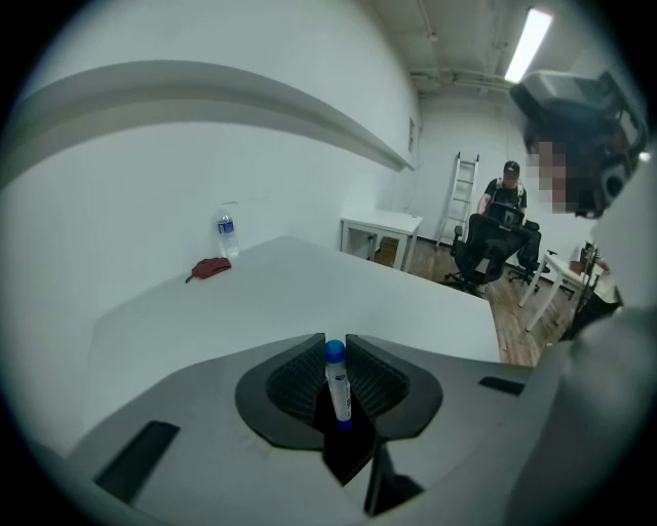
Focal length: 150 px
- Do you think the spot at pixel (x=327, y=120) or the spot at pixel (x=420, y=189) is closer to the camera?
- The spot at pixel (x=327, y=120)
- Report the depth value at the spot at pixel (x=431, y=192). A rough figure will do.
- 238 centimeters
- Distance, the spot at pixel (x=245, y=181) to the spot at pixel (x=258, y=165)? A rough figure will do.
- 9 centimeters
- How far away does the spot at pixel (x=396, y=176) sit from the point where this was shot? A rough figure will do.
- 191 centimeters
